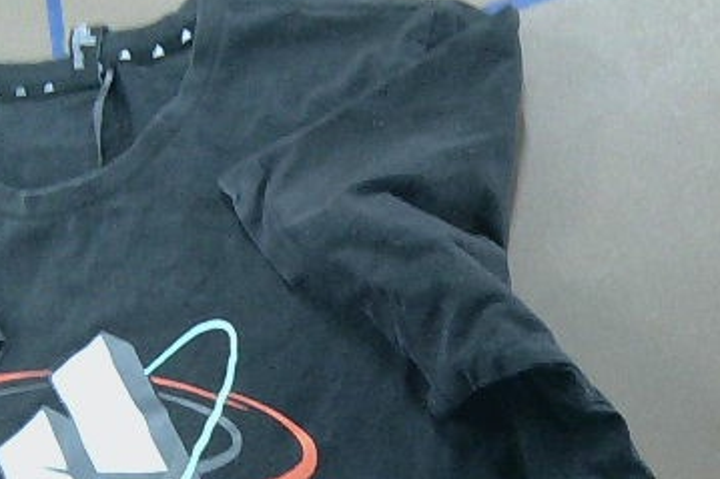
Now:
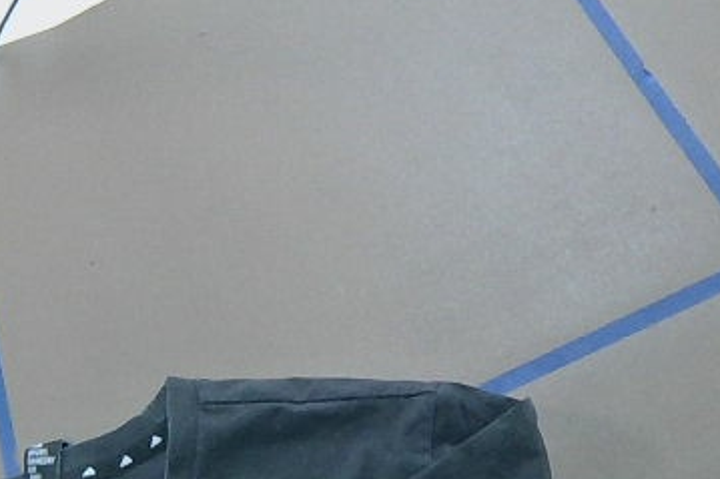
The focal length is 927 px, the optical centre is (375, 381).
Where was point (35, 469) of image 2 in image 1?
[78, 49]
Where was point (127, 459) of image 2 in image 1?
[159, 49]
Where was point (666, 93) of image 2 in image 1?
out of view
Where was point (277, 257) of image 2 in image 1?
out of view
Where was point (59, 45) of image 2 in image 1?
out of view
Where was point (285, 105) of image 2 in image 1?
out of view
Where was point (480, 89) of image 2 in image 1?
out of view
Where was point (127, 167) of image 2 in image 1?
out of view
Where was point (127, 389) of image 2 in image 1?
out of view
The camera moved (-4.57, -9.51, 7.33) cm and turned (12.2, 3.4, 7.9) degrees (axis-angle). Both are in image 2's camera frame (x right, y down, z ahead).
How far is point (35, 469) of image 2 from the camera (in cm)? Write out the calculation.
Match in image 1: (78, 49)
Lens distortion: small
With the camera's turn undone = (78, 49) rotated by (-12.2, -3.4, -7.9) degrees = (3, 299)
Disparity in y = 299 − 469 = -170 px
Pixels from centre = 299 − 381 = -82 px
Depth = (focal length × move down − pixels from centre × move ahead) / disparity = (927 × (-9.51) − (-82) × 7.33) / (-170) = (-8815.77 − (-601.06)) / (-170) = -8214.71 / (-170) = 48.3 cm
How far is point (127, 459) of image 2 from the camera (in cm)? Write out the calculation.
Match in image 1: (159, 49)
Lens distortion: small
With the camera's turn undone = (159, 49) rotated by (-12.2, -3.4, -7.9) degrees = (83, 290)
Disparity in y = 290 − 459 = -169 px
Pixels from centre = 290 − 381 = -91 px
Depth = (focal length × move down − pixels from centre × move ahead) / disparity = (927 × (-9.51) − (-91) × 7.33) / (-169) = (-8815.77 − (-667.03)) / (-169) = -8148.74 / (-169) = 48.2 cm
